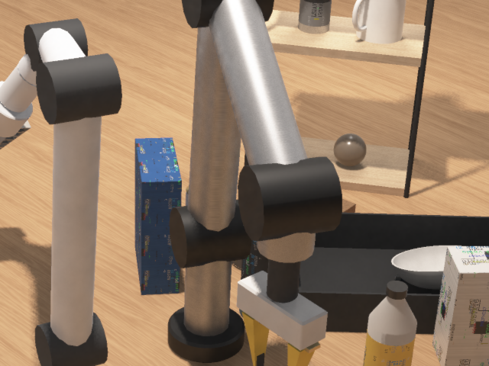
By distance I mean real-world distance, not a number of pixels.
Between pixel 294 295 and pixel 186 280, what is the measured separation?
34.8cm

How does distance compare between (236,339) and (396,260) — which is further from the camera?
(396,260)

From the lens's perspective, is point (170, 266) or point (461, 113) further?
point (461, 113)

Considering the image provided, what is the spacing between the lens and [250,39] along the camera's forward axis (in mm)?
1453

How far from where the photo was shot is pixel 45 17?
3065mm

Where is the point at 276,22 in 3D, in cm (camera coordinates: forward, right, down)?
(227.4, 6.4, -31.7)

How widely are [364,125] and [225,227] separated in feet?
3.074

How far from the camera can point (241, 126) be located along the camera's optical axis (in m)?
1.426

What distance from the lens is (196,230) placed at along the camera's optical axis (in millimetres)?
1685

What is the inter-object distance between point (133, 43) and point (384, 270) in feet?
3.803

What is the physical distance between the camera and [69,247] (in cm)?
144.8

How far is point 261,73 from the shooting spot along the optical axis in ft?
4.701

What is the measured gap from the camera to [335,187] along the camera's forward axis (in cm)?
137.0

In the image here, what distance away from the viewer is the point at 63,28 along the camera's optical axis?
5.816 ft

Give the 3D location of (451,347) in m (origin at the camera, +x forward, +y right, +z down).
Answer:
(1.765, 0.317, 0.252)

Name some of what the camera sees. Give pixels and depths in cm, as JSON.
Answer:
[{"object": "bottle", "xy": [391, 329], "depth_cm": 163.9}, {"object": "box", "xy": [155, 213], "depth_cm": 186.5}]

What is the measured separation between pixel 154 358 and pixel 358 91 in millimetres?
1140

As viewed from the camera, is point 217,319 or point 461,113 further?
point 461,113
